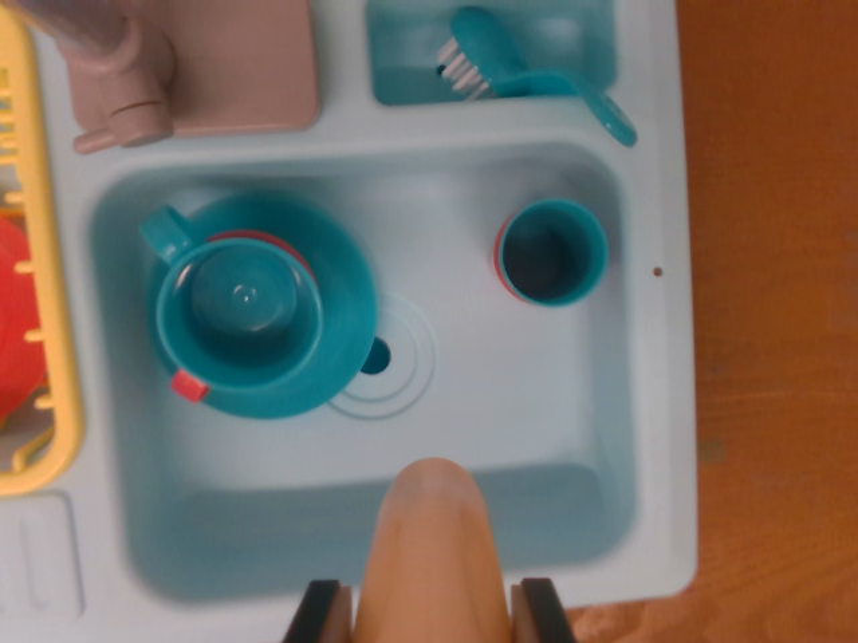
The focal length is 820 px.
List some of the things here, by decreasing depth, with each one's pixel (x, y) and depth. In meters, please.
1. toy sink: [173, 520]; 0.362 m
2. teal plate: [343, 276]; 0.361 m
3. teal cup: [553, 252]; 0.358 m
4. red plate: [22, 363]; 0.345 m
5. teal cup: [240, 312]; 0.341 m
6. teal brush: [481, 59]; 0.311 m
7. yellow dish rack: [23, 145]; 0.288 m
8. brown toy faucet: [129, 60]; 0.242 m
9. brown toy faucet: [433, 569]; 0.130 m

